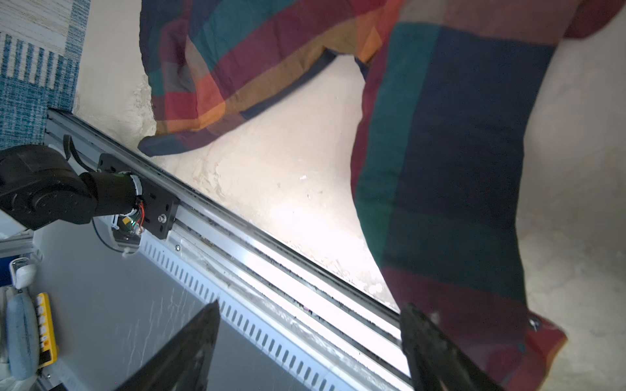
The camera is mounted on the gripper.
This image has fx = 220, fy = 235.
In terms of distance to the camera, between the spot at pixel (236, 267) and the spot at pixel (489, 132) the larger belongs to the spot at pixel (236, 267).
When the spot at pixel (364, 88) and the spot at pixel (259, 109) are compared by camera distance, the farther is the spot at pixel (259, 109).
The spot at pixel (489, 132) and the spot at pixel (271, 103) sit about 225 millimeters from each other.
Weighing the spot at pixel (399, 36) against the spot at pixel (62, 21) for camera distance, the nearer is the spot at pixel (399, 36).
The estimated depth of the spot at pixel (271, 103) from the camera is 272 millimeters.
